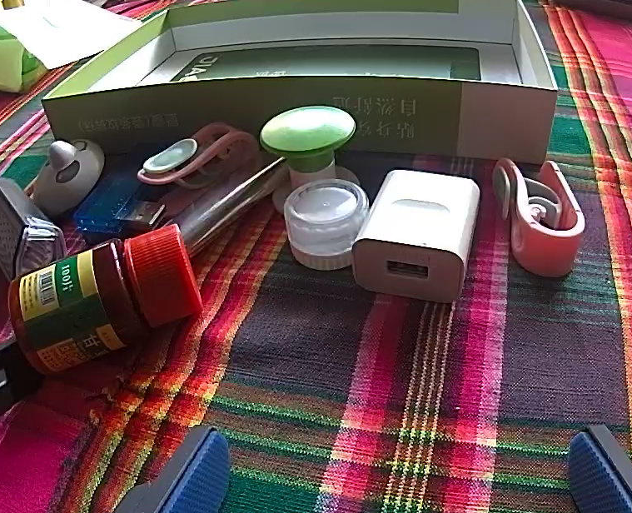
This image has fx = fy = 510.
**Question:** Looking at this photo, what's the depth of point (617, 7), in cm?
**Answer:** Roughly 36.1 centimetres.

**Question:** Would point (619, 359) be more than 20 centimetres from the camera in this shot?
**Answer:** Nope.

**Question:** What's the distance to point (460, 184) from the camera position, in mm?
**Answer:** Roughly 161 millimetres.

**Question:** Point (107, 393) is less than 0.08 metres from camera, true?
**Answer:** Nope.

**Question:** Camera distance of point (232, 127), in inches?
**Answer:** Roughly 8.6 inches.

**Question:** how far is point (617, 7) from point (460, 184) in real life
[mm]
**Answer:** Roughly 357 millimetres.

